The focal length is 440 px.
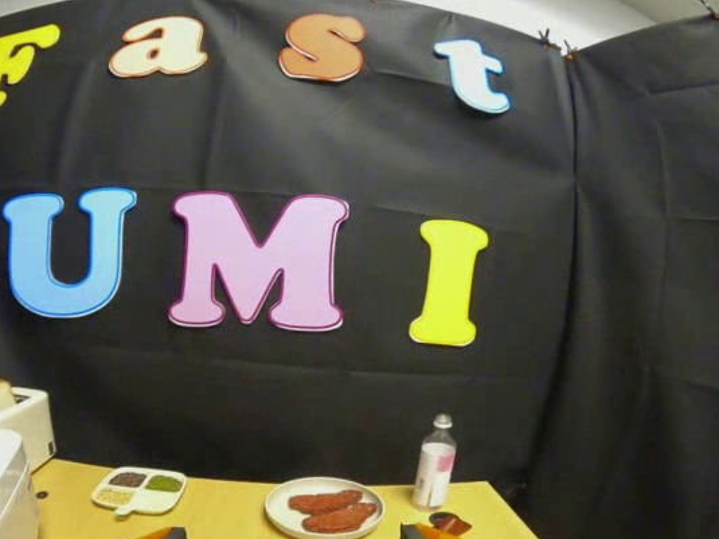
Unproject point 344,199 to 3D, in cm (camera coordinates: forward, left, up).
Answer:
(91.0, 2.8, 16.9)

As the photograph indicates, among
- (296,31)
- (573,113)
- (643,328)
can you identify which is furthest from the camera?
(573,113)

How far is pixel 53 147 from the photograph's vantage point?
751 mm

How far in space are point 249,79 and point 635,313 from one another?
41.46 inches

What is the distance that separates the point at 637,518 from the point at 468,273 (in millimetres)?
755

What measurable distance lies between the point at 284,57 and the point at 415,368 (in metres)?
0.87

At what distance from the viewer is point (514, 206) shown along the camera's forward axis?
1.02m

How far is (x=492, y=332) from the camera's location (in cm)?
97.0

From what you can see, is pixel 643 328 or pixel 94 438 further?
pixel 643 328

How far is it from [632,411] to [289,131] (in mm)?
1027

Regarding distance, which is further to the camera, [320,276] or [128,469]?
[320,276]

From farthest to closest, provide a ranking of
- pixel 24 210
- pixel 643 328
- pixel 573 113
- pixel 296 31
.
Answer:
pixel 573 113
pixel 296 31
pixel 643 328
pixel 24 210

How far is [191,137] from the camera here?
838 mm

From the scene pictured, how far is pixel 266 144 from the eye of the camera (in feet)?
2.88

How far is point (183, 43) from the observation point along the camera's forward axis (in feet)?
2.77

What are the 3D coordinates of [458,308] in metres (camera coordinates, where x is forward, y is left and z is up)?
(0.954, -0.225, -0.093)

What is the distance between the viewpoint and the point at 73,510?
484mm

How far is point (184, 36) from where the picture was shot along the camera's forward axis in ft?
2.77

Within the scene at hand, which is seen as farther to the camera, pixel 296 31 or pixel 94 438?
pixel 296 31

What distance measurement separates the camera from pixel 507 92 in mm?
1058

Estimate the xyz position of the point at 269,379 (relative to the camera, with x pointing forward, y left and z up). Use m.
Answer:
(0.842, 0.182, -0.254)

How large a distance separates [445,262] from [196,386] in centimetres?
61.4

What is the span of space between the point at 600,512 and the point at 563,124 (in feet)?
3.77
